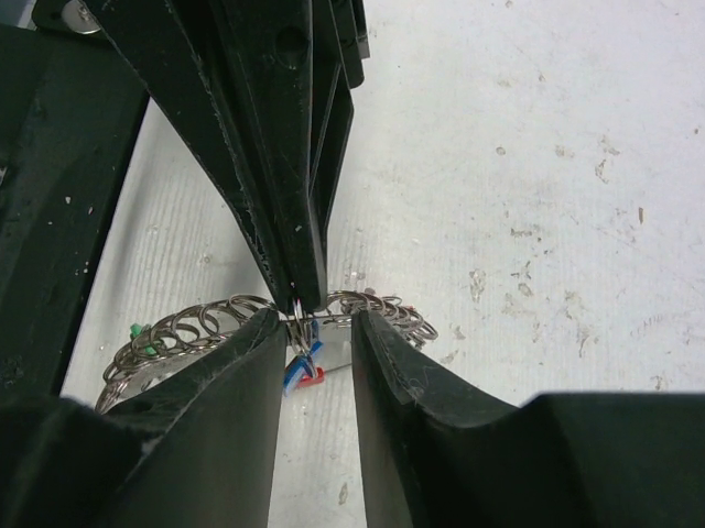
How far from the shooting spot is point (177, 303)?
10.53 inches

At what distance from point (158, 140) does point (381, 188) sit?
145 mm

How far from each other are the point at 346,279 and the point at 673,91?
315 millimetres

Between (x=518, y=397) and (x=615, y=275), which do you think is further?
(x=615, y=275)

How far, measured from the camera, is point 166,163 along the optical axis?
0.29 m

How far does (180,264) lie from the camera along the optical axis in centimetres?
27.4

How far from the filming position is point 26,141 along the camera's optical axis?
0.28 meters

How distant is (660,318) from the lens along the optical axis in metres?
0.33

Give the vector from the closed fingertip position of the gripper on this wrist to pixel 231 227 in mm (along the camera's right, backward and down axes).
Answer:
(-62, -138, -40)

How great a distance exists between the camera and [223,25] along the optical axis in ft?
0.36

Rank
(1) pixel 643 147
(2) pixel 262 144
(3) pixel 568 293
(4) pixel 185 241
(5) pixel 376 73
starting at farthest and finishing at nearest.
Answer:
(1) pixel 643 147 > (5) pixel 376 73 > (3) pixel 568 293 > (4) pixel 185 241 > (2) pixel 262 144

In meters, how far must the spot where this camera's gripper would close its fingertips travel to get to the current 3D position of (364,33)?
0.10

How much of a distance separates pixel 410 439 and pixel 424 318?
0.23 m

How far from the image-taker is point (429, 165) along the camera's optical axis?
0.33 meters

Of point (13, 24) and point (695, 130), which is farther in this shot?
point (695, 130)

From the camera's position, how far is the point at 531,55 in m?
0.38

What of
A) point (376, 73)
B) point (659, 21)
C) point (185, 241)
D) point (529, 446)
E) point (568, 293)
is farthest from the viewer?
point (659, 21)

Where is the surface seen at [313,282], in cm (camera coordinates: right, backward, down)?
(-1.2, -14.5, 0.6)

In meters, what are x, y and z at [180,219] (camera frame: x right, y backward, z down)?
(-0.104, -0.282, -0.027)

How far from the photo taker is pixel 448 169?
329 mm

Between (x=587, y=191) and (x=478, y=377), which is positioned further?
(x=587, y=191)

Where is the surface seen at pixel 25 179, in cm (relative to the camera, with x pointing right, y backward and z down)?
(-19.2, -26.9, -4.9)

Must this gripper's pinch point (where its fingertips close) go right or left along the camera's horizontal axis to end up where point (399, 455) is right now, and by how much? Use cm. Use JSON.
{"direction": "right", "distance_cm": 1.8}

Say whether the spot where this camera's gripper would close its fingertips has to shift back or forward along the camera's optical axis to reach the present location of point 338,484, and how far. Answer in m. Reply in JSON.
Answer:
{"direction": "forward", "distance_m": 0.108}

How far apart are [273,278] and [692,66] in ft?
1.42

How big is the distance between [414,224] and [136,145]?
183 millimetres

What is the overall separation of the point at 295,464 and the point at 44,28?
314 millimetres
